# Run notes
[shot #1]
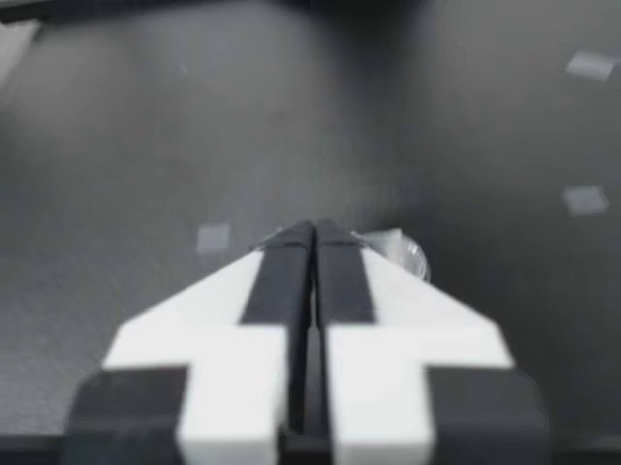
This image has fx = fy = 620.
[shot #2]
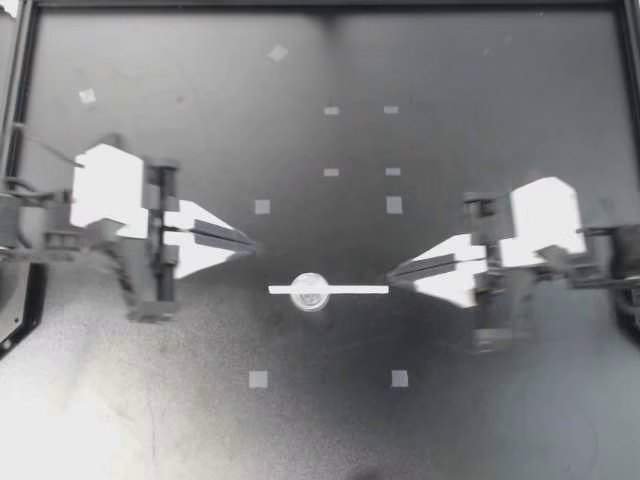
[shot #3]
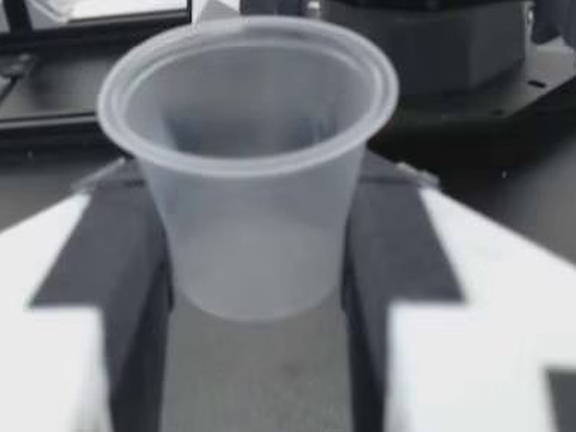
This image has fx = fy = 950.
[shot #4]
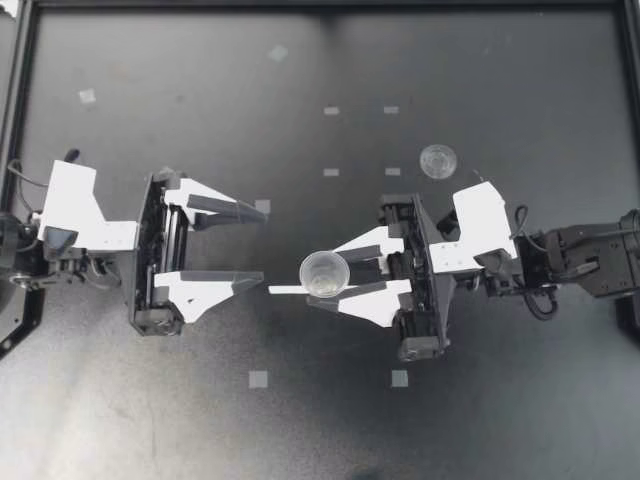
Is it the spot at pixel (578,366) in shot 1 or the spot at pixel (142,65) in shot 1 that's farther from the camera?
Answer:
Probably the spot at pixel (142,65) in shot 1.
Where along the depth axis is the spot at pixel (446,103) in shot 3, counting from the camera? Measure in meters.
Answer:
Roughly 0.553 m from the viewpoint.
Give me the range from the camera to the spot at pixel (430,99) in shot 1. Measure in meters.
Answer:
0.431 m, roughly.
